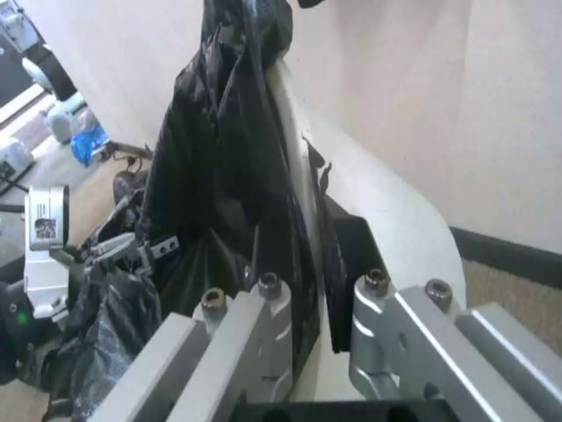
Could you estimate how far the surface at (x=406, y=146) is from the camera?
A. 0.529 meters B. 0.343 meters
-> A.
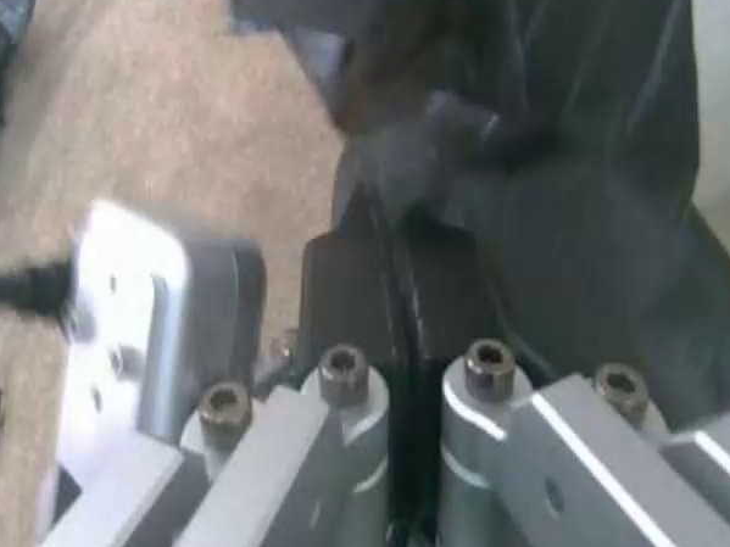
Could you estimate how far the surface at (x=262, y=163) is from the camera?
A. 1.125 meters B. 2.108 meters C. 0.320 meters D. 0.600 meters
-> D.
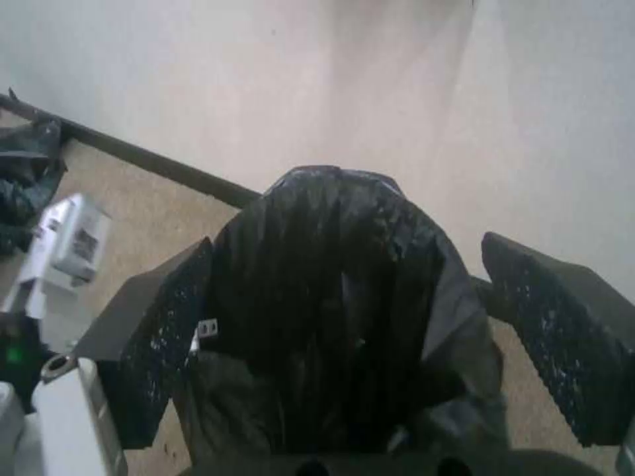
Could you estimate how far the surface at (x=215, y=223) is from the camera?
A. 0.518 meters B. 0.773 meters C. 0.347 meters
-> B.
